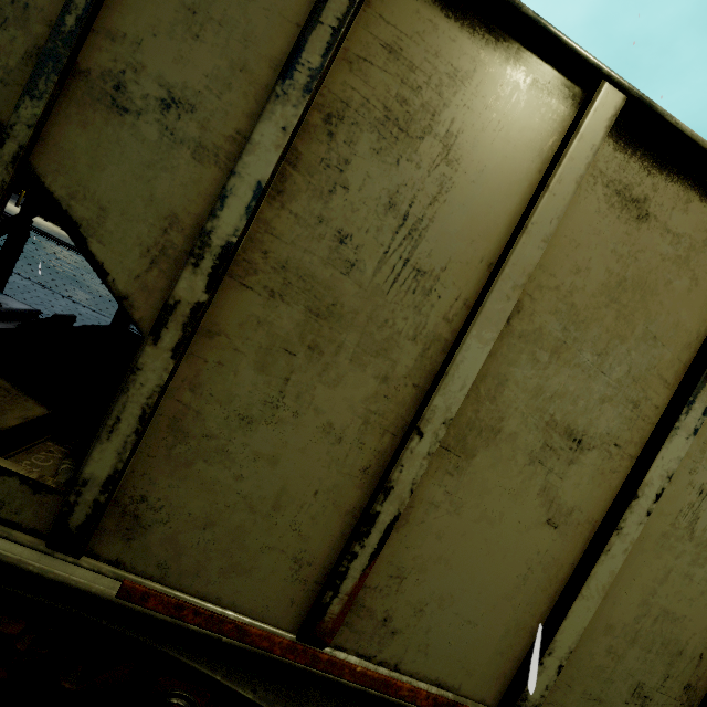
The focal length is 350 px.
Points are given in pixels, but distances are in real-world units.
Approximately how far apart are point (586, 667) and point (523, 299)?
6.54ft

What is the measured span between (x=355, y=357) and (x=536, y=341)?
2.83ft

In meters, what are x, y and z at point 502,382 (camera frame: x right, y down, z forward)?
(0.70, 0.14, 1.67)

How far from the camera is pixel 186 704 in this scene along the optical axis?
5.99 ft

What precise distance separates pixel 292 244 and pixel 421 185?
2.02 ft

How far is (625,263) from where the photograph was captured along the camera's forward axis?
1.68 meters

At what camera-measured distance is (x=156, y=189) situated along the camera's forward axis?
141 centimetres

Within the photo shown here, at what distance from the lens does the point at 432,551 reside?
5.62 ft

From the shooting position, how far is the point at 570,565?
5.94 ft

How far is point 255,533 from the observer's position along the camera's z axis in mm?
1601

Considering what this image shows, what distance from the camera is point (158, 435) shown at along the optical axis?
1.51 m

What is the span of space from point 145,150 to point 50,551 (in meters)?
1.70

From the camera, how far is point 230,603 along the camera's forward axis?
1.62 m

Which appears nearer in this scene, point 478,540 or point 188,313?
point 188,313

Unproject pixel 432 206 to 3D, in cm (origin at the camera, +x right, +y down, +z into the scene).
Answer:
(34, -64, 154)

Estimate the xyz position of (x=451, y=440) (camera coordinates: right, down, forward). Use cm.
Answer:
(46, 41, 167)

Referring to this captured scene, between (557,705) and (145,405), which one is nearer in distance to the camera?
(145,405)

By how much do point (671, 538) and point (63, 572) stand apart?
116 inches

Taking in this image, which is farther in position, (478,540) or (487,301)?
(478,540)

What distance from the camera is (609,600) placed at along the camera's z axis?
1.86 metres

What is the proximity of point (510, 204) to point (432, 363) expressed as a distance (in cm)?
79
